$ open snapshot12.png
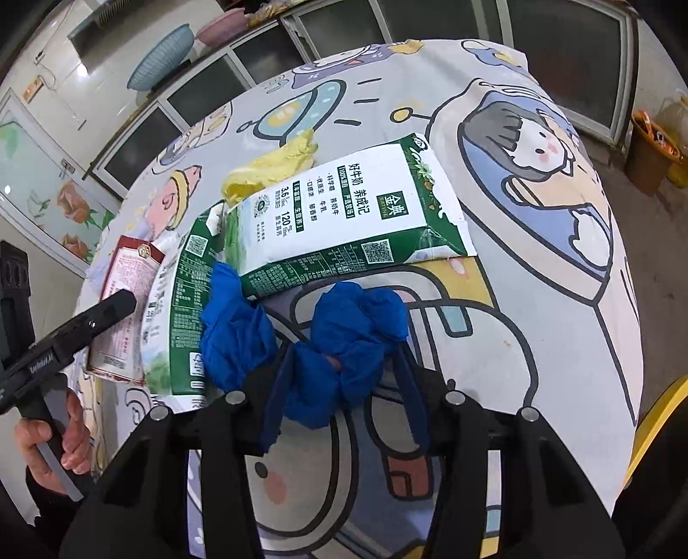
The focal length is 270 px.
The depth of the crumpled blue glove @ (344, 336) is 11.5 cm.
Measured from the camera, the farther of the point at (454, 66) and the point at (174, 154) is the point at (174, 154).
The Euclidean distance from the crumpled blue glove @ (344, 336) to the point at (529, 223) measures 11.8 cm.
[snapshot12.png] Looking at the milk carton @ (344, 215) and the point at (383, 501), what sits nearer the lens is the point at (383, 501).
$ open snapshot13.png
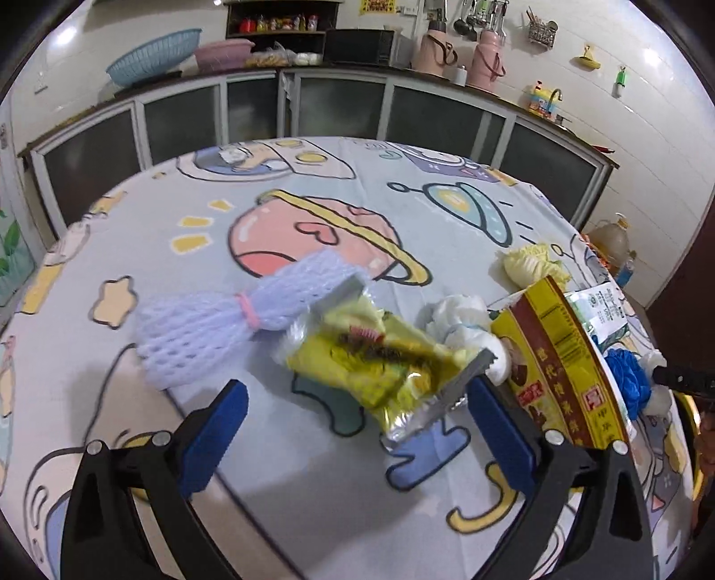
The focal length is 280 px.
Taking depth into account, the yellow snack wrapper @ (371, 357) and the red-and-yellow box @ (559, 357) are 9.6 cm apart.
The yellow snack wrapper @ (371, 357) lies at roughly 11.8 cm from the camera.
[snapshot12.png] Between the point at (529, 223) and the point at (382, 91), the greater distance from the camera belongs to the point at (382, 91).
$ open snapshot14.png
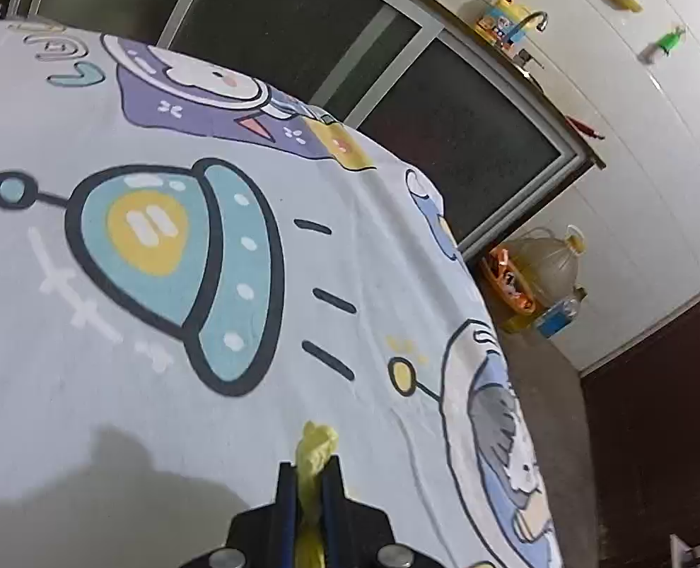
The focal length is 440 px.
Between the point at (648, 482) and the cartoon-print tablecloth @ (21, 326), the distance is 195.3 cm.
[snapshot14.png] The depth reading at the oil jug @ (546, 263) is 160.7 cm.
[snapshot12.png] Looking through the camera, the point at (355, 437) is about 11.0 cm away.
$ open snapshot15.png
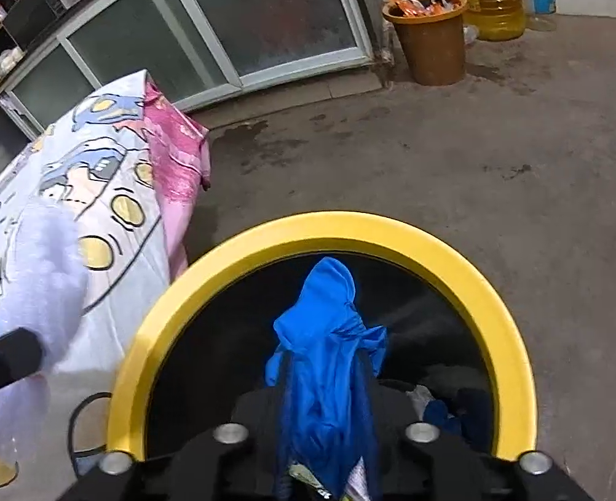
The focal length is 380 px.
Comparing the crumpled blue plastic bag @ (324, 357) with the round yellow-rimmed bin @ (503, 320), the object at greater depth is the round yellow-rimmed bin.
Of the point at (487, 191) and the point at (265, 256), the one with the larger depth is the point at (487, 191).
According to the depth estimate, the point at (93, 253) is 31.7 cm from the camera.
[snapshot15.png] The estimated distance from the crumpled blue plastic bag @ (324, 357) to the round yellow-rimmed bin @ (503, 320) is 10.5 cm.
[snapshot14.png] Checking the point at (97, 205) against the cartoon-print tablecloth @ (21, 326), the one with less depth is the cartoon-print tablecloth @ (21, 326).
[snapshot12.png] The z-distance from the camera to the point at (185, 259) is 15.9 cm.
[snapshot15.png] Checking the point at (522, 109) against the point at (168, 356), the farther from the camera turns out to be the point at (522, 109).
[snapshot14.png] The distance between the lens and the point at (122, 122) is 24.6 cm.
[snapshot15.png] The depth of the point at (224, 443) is 7.2 cm.
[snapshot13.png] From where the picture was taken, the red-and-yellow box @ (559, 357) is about 10.9 cm away.
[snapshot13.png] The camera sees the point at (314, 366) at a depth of 12.1 cm.
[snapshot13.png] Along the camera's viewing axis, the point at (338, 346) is 12.3 cm out.
